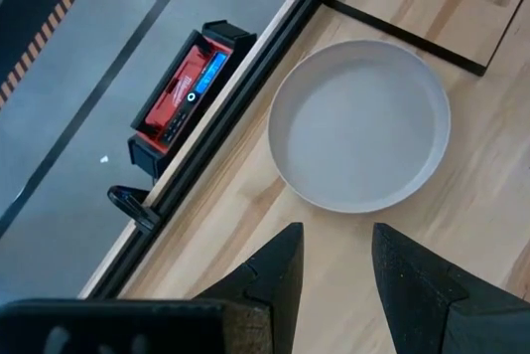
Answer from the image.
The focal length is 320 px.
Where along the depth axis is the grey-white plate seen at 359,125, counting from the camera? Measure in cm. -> Around 34.7 centimeters.
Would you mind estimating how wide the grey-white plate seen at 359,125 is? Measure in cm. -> Around 19.1 centimeters.
